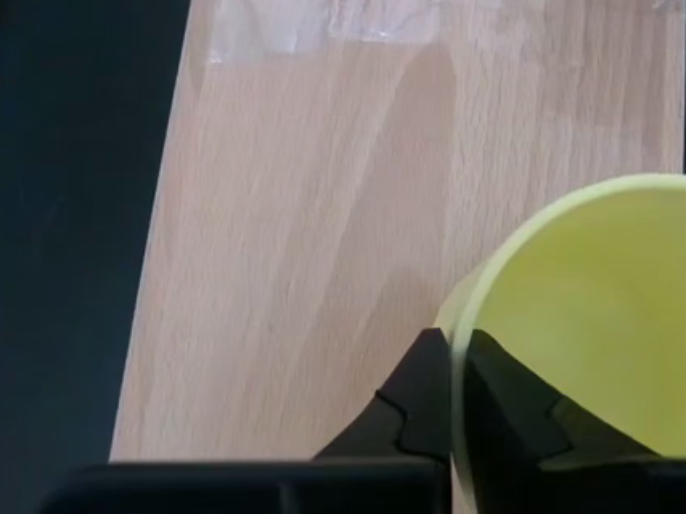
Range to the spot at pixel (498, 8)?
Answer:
Approximately 0.195 meters.
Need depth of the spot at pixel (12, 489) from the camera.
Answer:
Approximately 0.220 meters.
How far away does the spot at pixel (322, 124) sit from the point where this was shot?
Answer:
Approximately 0.192 meters.
